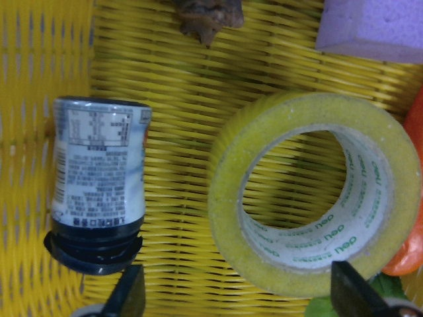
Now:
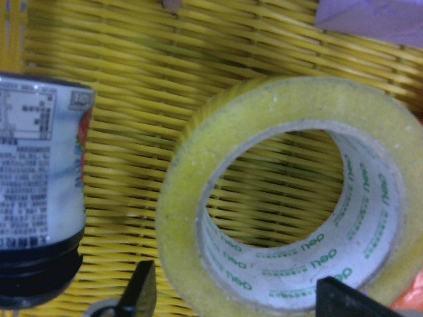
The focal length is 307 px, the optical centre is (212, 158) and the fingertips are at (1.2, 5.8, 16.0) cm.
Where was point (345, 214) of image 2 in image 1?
[349, 197]
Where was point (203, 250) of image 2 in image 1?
[242, 224]
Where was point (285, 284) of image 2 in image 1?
[304, 253]
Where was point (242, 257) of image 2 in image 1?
[269, 235]
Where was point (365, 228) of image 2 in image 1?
[365, 205]
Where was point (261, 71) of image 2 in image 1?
[275, 86]
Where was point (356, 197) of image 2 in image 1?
[357, 182]
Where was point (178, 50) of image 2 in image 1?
[209, 72]
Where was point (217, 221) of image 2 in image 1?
[244, 207]
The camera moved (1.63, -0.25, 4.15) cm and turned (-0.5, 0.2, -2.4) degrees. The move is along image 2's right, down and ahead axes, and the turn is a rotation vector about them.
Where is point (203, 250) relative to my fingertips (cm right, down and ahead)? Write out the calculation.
Match in image 1: (242, 224)
Lens distortion: small
With the camera's turn undone = (242, 224) rotated by (0.5, -0.2, 2.4) degrees = (238, 222)
Disparity in x = 238 - 203 = 35 px
Pixels from centre = 238 - 212 = 26 px
Depth = (focal length * move right - pixels from centre * move ahead) / disparity = (307 * 1.63 - 26 * 4.15) / 35 = (500.41 - 107.9) / 35 = 392.51 / 35 = 11.2 cm
Right of the camera = (x - centre x) * depth / focal length = (203 - 212) * 11.2 / 307 = -0.3 cm
Down from the camera = (y - centre y) * depth / focal length = (250 - 158) * 11.2 / 307 = 3.4 cm
From the fingertips = (right, down, depth) - fingertips = (-0.3, 3.4, 11.2) - (1.2, 5.8, 16.0) = (-1.5, -2.4, -4.8) cm
Between the fingers? no
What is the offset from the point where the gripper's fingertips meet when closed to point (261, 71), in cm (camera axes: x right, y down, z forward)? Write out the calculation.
Match in image 1: (275, 86)
Lens distortion: small
With the camera's turn undone = (275, 86) rotated by (0.5, -0.2, 2.4) degrees = (277, 86)
Disparity in x = 277 - 261 = 16 px
Pixels from centre = 277 - 212 = 65 px
Depth = (focal length * move right - pixels from centre * move ahead) / disparity = (307 * 1.63 - 65 * 4.15) / 16 = (500.41 - 269.75) / 16 = 230.66 / 16 = 14.4 cm
Right of the camera = (x - centre x) * depth / focal length = (261 - 212) * 14.4 / 307 = 2.3 cm
Down from the camera = (y - centre y) * depth / focal length = (71 - 158) * 14.4 / 307 = -4.1 cm
From the fingertips = (right, down, depth) - fingertips = (2.3, -4.1, 14.4) - (1.2, 5.8, 16.0) = (1.1, -9.9, -1.6) cm
Between the fingers? no
